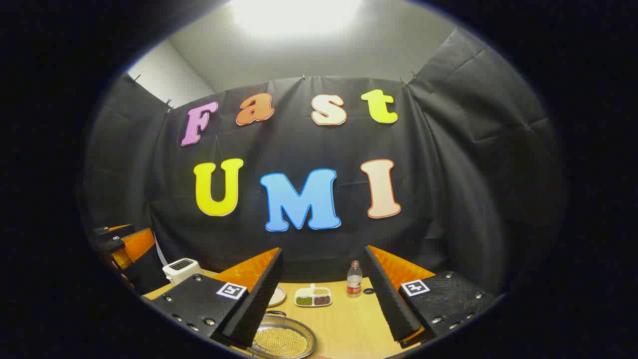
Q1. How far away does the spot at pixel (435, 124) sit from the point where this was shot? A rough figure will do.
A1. Approximately 0.68 m

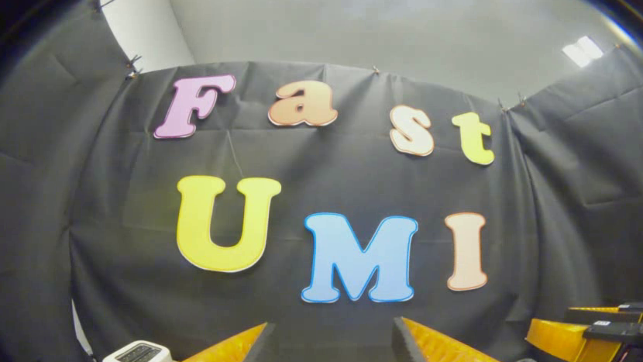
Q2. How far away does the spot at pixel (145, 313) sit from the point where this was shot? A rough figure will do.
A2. Approximately 0.34 m

